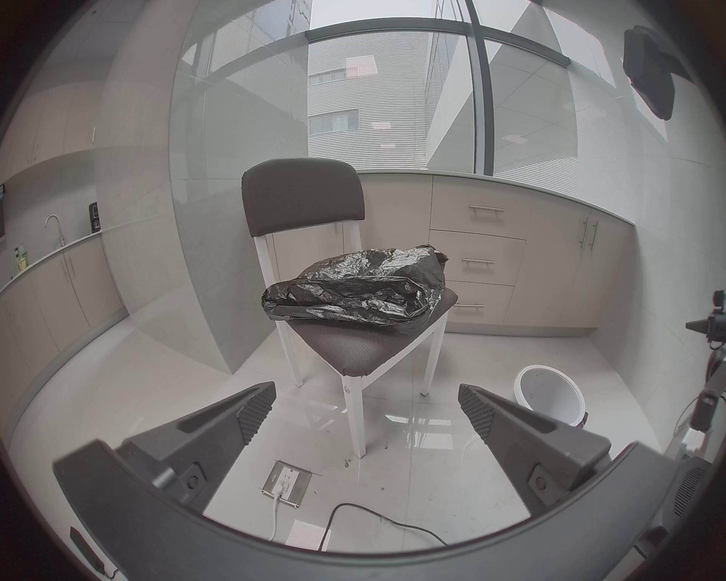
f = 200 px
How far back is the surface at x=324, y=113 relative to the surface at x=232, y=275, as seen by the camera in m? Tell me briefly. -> 0.321 m behind.
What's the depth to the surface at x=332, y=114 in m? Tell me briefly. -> Estimated at 1.049 m.
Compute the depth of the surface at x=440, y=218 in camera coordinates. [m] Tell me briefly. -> It's about 0.739 m away.
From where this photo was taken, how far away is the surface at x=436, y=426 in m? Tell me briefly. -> 0.565 m, roughly.
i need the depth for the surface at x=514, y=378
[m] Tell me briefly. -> Its depth is about 0.695 m.
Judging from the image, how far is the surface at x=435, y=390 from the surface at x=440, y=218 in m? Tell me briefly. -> About 0.695 m.
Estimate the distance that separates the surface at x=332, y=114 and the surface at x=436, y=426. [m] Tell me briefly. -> Somewhere around 1.808 m.
